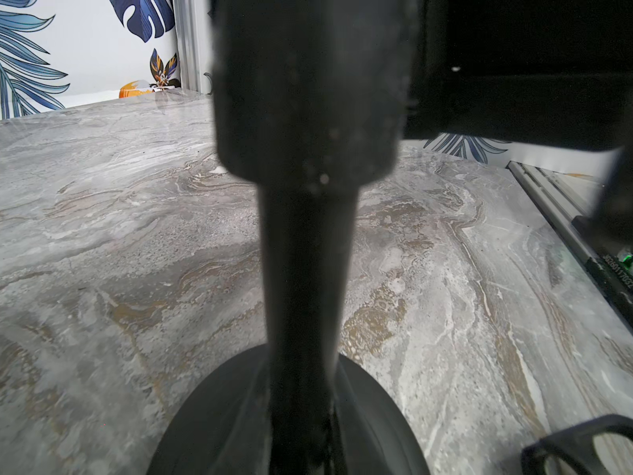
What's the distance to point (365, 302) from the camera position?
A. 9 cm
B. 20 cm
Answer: B.
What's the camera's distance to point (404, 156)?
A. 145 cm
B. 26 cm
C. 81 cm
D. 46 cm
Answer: D.
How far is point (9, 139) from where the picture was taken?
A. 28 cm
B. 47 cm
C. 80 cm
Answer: A.
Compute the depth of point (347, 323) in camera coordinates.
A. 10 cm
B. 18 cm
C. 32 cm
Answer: B.
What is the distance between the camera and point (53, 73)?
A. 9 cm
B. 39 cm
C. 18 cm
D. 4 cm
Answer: B.
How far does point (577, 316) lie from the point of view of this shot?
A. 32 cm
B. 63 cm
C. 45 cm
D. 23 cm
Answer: D.
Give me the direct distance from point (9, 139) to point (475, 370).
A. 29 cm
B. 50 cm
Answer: B.
